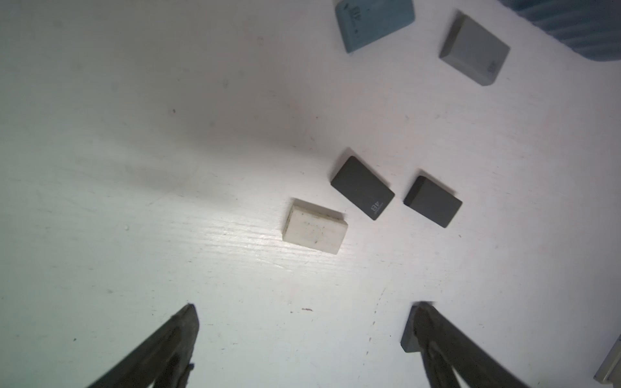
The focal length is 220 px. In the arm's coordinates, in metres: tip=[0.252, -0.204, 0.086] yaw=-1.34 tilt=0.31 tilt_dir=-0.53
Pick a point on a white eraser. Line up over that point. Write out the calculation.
White eraser: at (315, 231)
Spot straight below the gripper: (287, 242)
Gap right in the image ≈ 0.020 m
Gap up in the image ≈ 0.008 m
Image right, in the arm's axes = (cos(yaw), sin(yaw)) = (cos(-1.34), sin(-1.34)) = (0.229, -0.973)
Image up, in the arm's axes = (-sin(yaw), cos(yaw)) = (0.973, 0.229)
Move = gap right × image right + gap up × image up = 0.020 × (0.229, -0.973) + 0.008 × (0.973, 0.229) = (0.012, -0.018) m
Target = tip + move = (0.252, -0.204) + (0.012, -0.018) = (0.264, -0.222) m
Distance to move = √(0.012² + (-0.018)²) = 0.022 m
Lined up before the move (within 0.02 m)? 0.022 ≥ 0.02, so no
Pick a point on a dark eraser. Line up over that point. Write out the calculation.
Dark eraser: at (356, 183)
Spot straight below the gripper: (287, 242)
Gap right in the image ≈ 0.050 m
Gap up in the image ≈ 0.039 m
Image right, in the arm's axes = (cos(yaw), sin(yaw)) = (cos(-1.34), sin(-1.34)) = (0.229, -0.973)
Image up, in the arm's axes = (-sin(yaw), cos(yaw)) = (0.973, 0.229)
Move = gap right × image right + gap up × image up = 0.050 × (0.229, -0.973) + 0.039 × (0.973, 0.229) = (0.049, -0.040) m
Target = tip + move = (0.252, -0.204) + (0.049, -0.040) = (0.301, -0.244) m
Distance to move = √(0.049² + (-0.040)²) = 0.063 m
Lined up before the move (within 0.02 m)? 0.063 ≥ 0.02, so no
